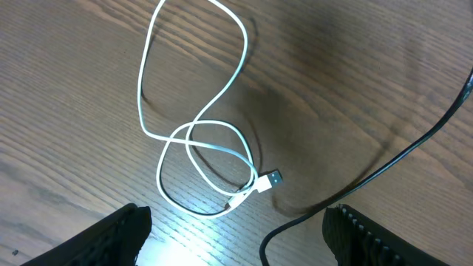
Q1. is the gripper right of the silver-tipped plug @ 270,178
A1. no

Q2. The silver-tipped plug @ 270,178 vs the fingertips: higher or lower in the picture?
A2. higher

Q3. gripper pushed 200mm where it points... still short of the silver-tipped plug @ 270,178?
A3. no

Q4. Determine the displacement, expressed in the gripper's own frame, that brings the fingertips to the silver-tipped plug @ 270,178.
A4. right: 33mm, then down: 75mm, then forward: 126mm

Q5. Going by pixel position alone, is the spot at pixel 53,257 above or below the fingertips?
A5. below

